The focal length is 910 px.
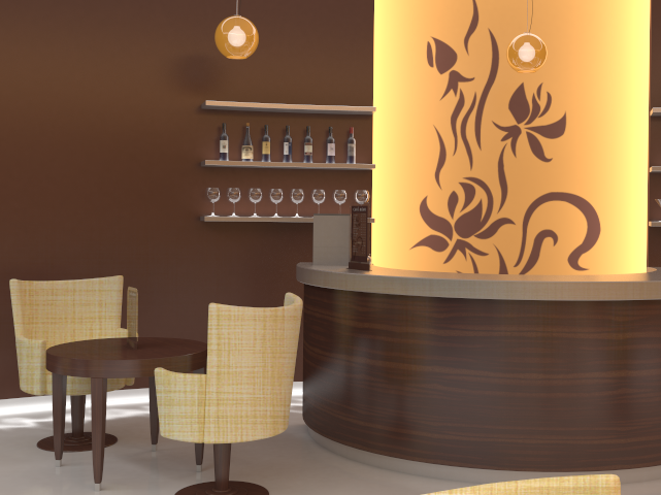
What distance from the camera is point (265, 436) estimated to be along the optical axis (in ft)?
14.7

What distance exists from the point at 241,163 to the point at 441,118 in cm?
203

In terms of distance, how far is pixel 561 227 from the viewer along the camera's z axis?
26.0ft

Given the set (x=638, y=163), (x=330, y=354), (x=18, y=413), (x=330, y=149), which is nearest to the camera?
(x=330, y=354)

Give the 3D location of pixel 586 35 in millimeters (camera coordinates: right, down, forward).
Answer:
(2233, -1851, 7832)

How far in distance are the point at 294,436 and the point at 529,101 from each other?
147 inches

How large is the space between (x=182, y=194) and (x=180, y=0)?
4.88 ft

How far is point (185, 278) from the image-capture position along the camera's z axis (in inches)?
280

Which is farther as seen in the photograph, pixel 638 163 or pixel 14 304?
pixel 638 163

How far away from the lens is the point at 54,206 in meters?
6.74

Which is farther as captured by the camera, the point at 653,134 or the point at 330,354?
the point at 653,134

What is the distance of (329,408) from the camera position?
217 inches

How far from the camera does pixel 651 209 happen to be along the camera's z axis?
23.2ft

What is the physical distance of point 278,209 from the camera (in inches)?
286

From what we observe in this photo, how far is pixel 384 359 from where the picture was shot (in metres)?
5.14

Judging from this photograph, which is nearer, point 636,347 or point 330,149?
point 636,347

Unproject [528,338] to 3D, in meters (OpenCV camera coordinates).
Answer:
(1.05, 0.48, 4.79)

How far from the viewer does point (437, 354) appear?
16.2 feet

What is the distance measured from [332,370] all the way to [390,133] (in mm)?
3183

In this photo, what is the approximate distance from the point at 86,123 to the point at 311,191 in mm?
1756

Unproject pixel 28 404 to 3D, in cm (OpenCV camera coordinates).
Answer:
(-219, 114, 682)

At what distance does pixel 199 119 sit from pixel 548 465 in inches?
150

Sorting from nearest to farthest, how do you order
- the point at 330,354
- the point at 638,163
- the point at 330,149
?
the point at 330,354 < the point at 330,149 < the point at 638,163
